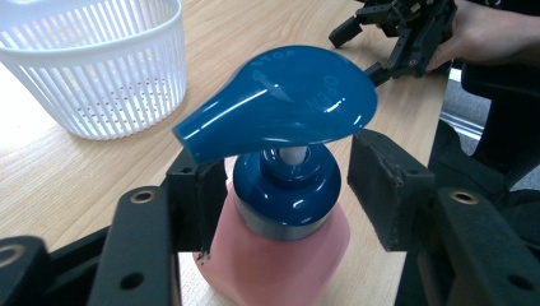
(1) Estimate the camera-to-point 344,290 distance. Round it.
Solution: 19 centimeters
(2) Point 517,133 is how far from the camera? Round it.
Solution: 35 centimeters
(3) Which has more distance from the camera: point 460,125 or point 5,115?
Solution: Point 460,125
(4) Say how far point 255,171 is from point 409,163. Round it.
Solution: 5 centimeters
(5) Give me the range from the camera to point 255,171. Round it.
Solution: 10 centimeters
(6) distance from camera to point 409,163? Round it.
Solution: 8 centimeters
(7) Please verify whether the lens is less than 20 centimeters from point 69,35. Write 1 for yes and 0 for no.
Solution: 0
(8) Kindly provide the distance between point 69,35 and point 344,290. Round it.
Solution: 31 centimeters
